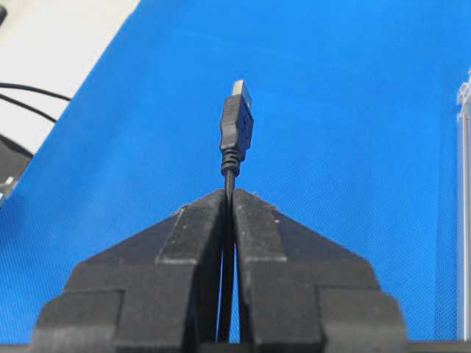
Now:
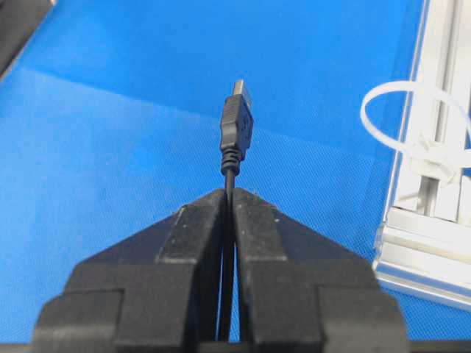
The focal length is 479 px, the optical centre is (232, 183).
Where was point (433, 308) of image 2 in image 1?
out of view
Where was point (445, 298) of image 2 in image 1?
out of view
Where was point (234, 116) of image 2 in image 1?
moved
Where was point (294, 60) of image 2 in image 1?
out of view
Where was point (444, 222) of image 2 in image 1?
out of view
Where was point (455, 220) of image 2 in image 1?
out of view
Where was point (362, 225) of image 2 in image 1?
out of view
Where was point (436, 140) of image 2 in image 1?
out of view
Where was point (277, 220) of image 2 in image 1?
on the gripper
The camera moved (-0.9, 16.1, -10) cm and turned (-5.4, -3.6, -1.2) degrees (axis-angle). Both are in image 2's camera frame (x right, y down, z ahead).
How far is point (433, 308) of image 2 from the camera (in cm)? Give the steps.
Match in image 1: out of view, so can't triangulate
Estimated depth ~ 21.9 cm
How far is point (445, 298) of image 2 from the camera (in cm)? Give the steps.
Match in image 1: out of view, so can't triangulate
Estimated depth ~ 21.4 cm
